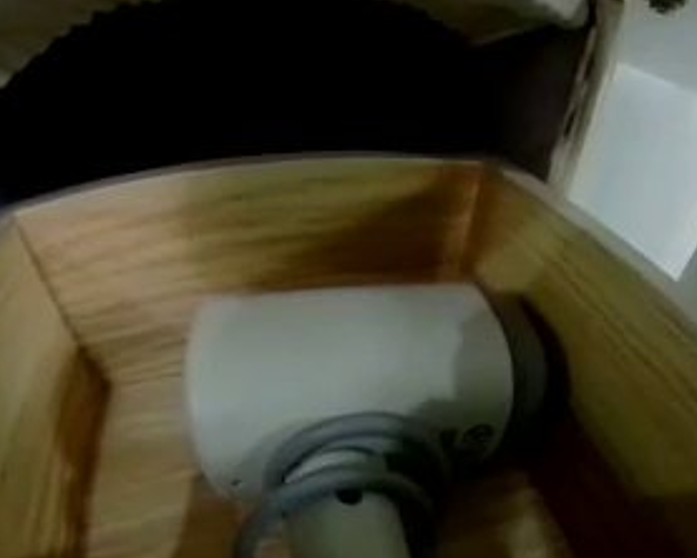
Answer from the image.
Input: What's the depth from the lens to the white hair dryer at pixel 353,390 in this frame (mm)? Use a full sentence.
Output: The white hair dryer at pixel 353,390 is at a depth of 101 millimetres.
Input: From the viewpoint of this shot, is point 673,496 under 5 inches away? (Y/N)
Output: Y
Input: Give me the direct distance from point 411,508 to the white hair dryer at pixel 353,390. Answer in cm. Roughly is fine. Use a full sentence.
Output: Measured point to point, point 411,508 and the white hair dryer at pixel 353,390 are 4 centimetres apart.
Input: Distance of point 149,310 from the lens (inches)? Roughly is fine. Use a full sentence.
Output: From the viewpoint of this photo, point 149,310 is 7 inches away.
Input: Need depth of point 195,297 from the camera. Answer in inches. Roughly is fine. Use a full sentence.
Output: From the lens, point 195,297 is about 7 inches away.
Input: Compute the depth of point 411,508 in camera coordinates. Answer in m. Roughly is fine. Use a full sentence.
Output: The depth of point 411,508 is 0.10 metres.
